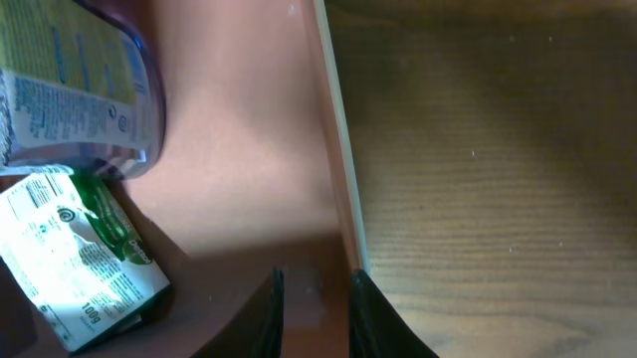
(1) With respect to the gripper, is the bottle @ <83, 102> located on the left or on the right?
Solution: left
(2) Camera distance of the bottle @ <83, 102> (cm)?
Solution: 12.1 centimeters
